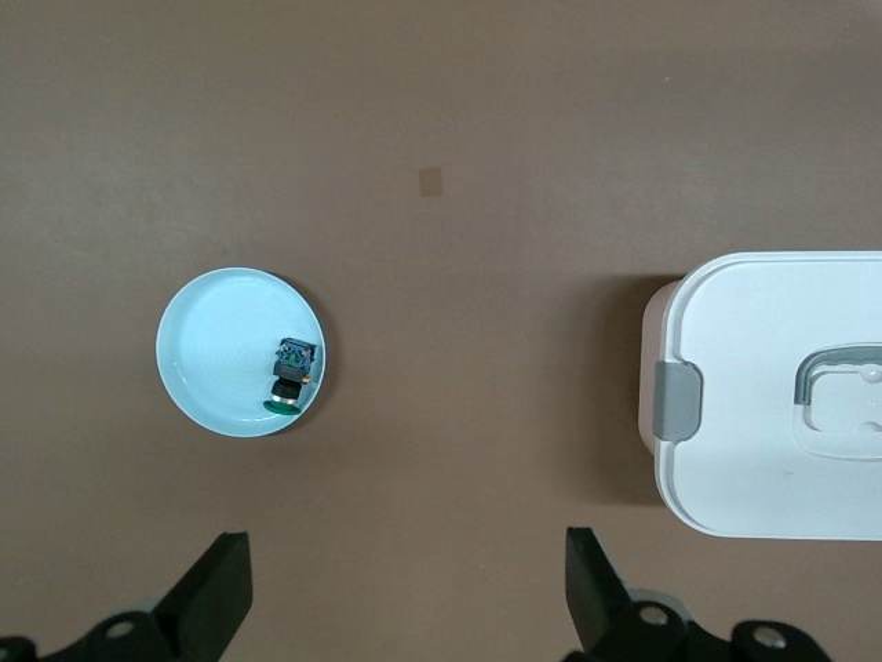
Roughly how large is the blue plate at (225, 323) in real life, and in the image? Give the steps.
Actual size ≈ 18.4 cm
Edge pixels: (240, 268), (240, 436)
Apparent size = 436 − 268 = 168 px
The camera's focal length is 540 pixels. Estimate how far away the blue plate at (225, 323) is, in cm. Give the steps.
Depth = focal length × actual size / apparent size = 540 × 18.4 / 168 = 59.1 cm
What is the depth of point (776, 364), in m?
0.422
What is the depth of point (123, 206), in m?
0.576
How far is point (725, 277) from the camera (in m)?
0.414
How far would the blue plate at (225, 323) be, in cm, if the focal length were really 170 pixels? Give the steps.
Depth = focal length × actual size / apparent size = 170 × 18.4 / 168 = 18.6 cm
